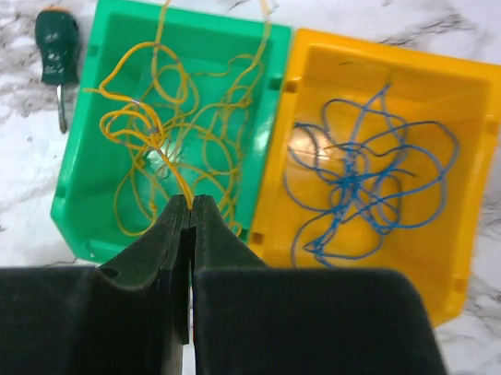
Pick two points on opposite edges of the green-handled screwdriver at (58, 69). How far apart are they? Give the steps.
Real size ≈ 2.6 cm
Edges: (42, 72), (76, 67)
Size in pixels = √((76 − 42)² + (72 − 67)²) = 34 px
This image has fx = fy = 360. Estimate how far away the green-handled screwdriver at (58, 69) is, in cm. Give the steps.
Depth = focal length × real size ÷ size in pixels = 360 × 2.6 ÷ 34 = 27.5 cm
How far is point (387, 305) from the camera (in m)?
0.031
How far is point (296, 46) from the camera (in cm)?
20.5
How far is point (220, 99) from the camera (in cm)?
28.5
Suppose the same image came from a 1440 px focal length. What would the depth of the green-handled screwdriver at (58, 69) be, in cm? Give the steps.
Depth = focal length × real size ÷ size in pixels = 1440 × 2.6 ÷ 34 = 110.1 cm
